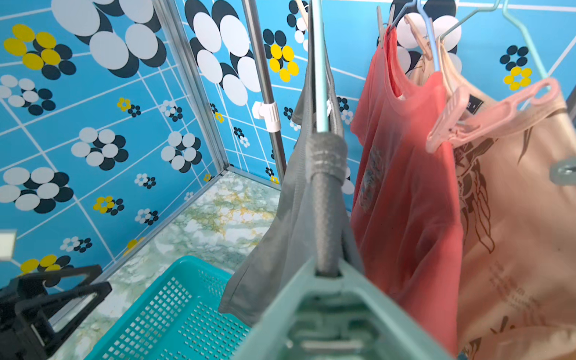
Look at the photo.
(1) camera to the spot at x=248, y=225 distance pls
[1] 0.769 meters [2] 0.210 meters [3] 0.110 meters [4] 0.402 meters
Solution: [1]
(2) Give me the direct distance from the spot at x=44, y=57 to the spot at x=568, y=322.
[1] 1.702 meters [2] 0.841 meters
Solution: [2]
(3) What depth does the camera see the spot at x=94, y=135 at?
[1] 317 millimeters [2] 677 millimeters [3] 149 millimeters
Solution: [2]
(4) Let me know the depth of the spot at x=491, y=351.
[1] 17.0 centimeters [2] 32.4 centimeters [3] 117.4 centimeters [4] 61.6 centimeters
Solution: [1]
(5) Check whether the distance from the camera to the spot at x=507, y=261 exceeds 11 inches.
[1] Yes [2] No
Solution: [2]
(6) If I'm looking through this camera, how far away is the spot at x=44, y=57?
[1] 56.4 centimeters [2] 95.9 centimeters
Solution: [1]
